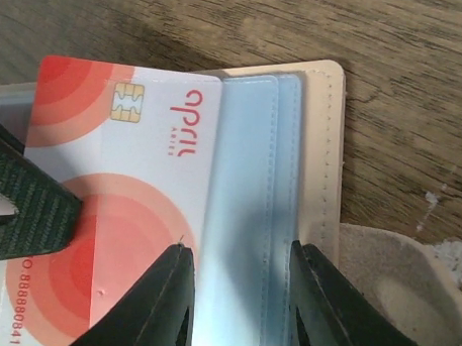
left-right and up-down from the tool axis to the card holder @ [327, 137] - Right by 2.2 cm, then up by 2.6 cm.
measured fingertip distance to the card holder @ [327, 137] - 3.9 cm.
